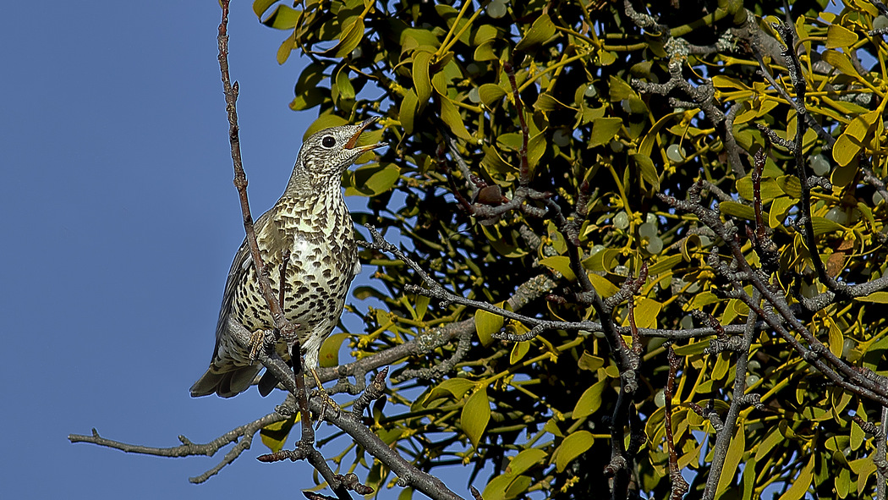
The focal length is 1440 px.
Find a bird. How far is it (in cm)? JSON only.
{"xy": [305, 266], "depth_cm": 109.3}
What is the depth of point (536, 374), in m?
1.086
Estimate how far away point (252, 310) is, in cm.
112.6
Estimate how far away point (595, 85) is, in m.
1.047
